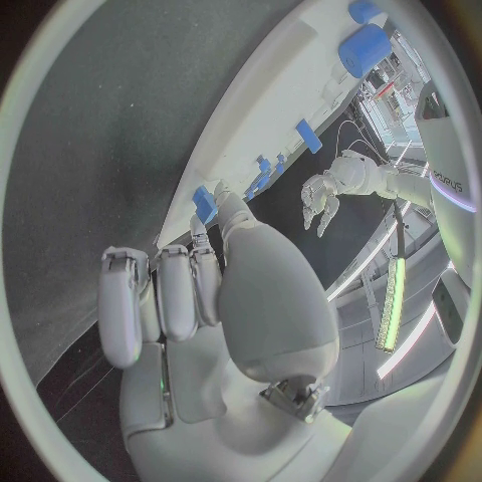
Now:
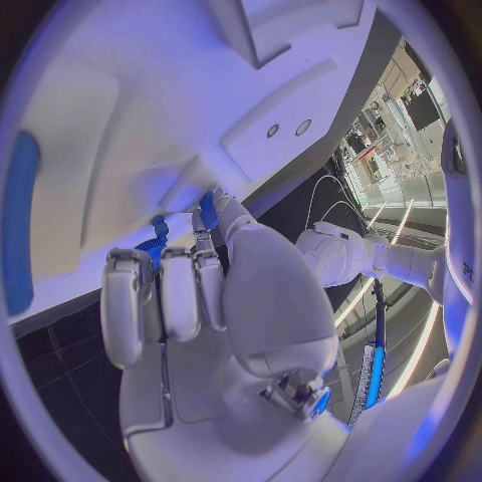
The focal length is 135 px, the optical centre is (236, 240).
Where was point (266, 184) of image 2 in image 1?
hidden
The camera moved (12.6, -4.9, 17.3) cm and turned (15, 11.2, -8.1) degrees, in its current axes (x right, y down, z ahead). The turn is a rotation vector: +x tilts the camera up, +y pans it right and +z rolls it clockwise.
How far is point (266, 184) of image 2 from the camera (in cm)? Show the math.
Same point in image 1: hidden, so can't triangulate
Depth ≈ 25.5 cm
